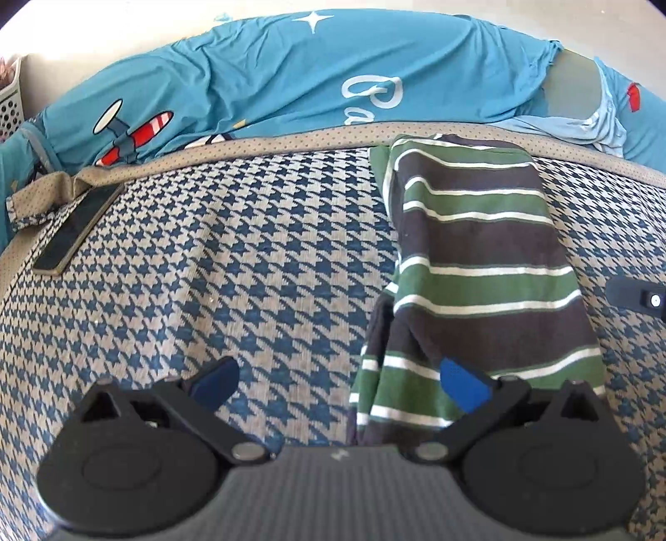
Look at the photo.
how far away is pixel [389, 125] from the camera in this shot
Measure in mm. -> That's 336 mm.
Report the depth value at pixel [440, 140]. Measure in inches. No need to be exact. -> 11 in from the camera.
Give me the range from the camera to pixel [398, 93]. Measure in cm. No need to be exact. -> Looks like 33 cm.
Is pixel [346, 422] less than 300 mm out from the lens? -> yep
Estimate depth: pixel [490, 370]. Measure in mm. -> Approximately 169 mm.
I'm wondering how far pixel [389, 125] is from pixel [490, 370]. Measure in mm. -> Close to 299 mm.
